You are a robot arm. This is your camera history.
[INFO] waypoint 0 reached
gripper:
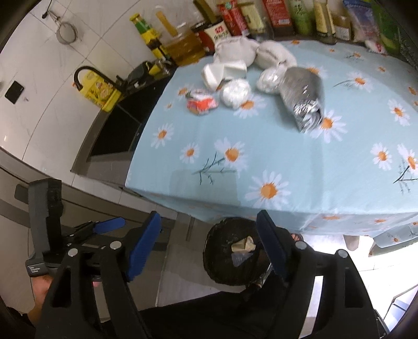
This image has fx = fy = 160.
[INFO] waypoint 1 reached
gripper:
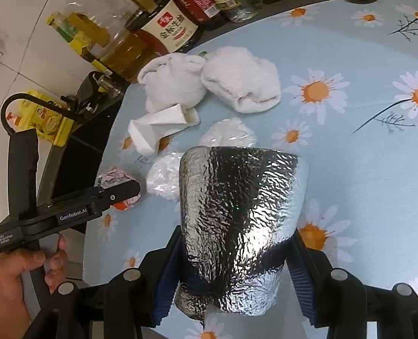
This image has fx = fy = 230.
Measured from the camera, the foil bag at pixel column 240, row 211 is 9.5 cm away.
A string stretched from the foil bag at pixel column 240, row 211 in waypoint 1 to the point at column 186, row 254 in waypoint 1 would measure 3.1 cm.
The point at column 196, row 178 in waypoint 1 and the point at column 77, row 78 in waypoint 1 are 75.7 cm apart.
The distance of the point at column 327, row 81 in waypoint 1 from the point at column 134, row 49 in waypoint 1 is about 36.8 cm.
